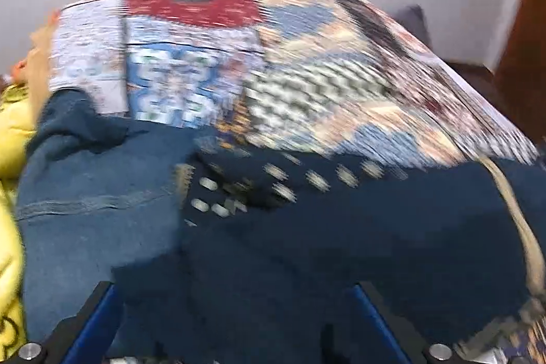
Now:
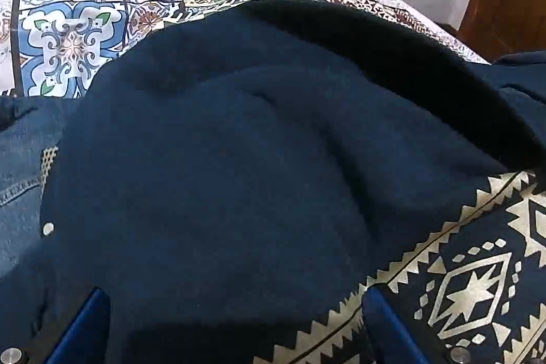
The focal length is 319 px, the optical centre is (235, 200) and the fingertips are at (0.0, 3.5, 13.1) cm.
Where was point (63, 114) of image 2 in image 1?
[172, 139]
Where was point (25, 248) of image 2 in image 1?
[159, 242]
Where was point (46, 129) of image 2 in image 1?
[158, 150]
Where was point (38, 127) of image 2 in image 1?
[150, 147]
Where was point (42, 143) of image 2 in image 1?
[158, 161]
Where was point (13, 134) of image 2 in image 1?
[129, 150]
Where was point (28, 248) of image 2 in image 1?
[164, 243]
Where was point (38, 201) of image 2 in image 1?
[173, 207]
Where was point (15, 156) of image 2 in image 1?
[135, 168]
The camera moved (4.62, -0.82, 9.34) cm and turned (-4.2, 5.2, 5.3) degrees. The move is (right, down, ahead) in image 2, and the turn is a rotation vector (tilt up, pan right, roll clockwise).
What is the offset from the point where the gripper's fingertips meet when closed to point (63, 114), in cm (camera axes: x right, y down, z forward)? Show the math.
Match in image 1: (172, 139)
Lens distortion: too large to triangulate
Depth by eye ≈ 26.2 cm
Right of the camera ≈ -16.2 cm
Down from the camera ≈ -8.2 cm
Offset = (right, down, depth) - fingertips = (-16.2, -8.2, 26.2) - (0.0, 3.5, 13.1) = (-16.2, -11.7, 13.1) cm
Is that point where the fingertips would close? no
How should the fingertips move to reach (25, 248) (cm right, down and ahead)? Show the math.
Match in image 1: (159, 242)
Lens distortion: too large to triangulate
Depth by eye ≈ 17.0 cm
Right of the camera ≈ -13.5 cm
Down from the camera ≈ 3.0 cm
Offset = (right, down, depth) - fingertips = (-13.5, 3.0, 17.0) - (0.0, 3.5, 13.1) = (-13.5, -0.5, 3.9) cm
Is that point where the fingertips would close? no
